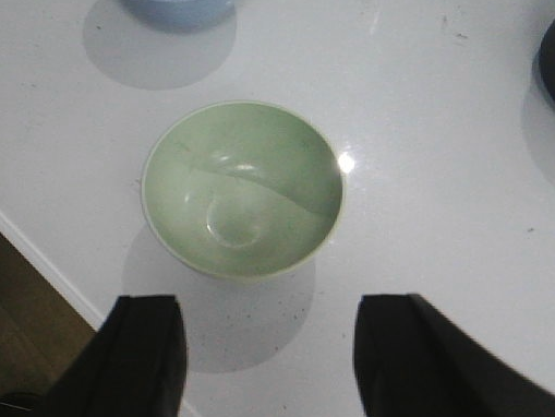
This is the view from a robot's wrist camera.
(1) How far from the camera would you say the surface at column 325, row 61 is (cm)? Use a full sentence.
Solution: Seen from the camera, the surface at column 325, row 61 lies at a depth of 47.1 centimeters.
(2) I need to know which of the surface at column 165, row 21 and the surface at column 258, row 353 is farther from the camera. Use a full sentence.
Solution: Looking at the surface at column 165, row 21 and the surface at column 258, row 353, the one further back is the surface at column 165, row 21.
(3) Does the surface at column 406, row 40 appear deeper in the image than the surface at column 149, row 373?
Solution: Yes.
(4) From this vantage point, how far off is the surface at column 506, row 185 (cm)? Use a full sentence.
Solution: The surface at column 506, row 185 has a depth from the camera of 43.0 centimeters.
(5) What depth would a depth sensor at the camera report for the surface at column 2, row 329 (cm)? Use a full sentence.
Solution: The distance between the lens and the surface at column 2, row 329 is 106.4 centimeters.
